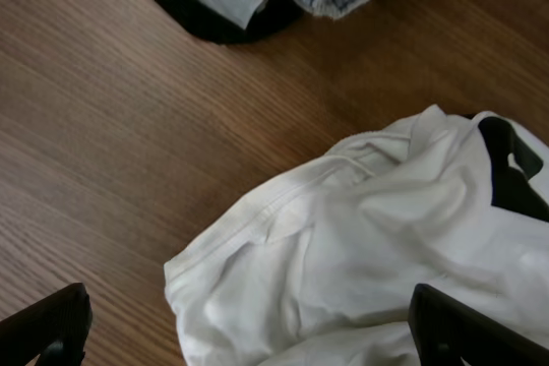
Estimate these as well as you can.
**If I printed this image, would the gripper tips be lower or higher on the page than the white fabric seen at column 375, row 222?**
In the image, the gripper tips appear lower than the white fabric seen at column 375, row 222.

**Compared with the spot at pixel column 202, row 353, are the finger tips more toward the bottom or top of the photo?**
The finger tips are closer to the top edge than the spot at pixel column 202, row 353.

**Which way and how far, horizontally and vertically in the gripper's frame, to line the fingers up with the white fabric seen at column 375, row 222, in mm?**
Move the gripper 71 mm right and 31 mm down.

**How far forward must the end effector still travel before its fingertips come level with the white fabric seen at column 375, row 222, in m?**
I'd say 0.090 m.

